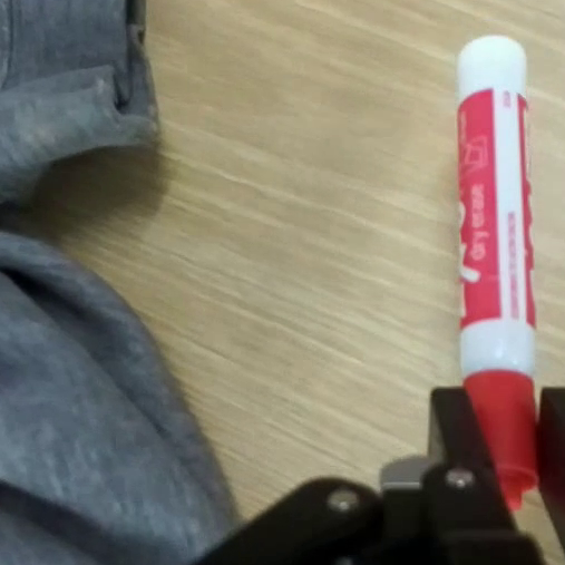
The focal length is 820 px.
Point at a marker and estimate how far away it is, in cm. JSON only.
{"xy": [494, 146], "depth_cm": 18.5}
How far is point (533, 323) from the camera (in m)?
0.175
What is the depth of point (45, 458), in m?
0.178
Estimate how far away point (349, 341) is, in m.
0.232
